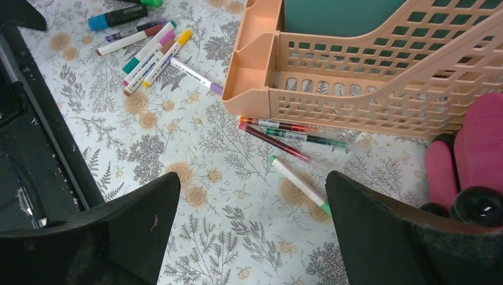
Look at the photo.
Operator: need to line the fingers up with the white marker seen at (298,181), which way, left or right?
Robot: Right
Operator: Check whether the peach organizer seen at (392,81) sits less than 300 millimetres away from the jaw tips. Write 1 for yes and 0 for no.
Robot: 1
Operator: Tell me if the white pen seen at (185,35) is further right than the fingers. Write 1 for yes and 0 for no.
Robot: 0
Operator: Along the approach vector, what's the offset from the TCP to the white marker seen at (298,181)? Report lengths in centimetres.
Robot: 10.2 centimetres
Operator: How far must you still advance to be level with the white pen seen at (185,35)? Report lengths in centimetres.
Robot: 34.0 centimetres
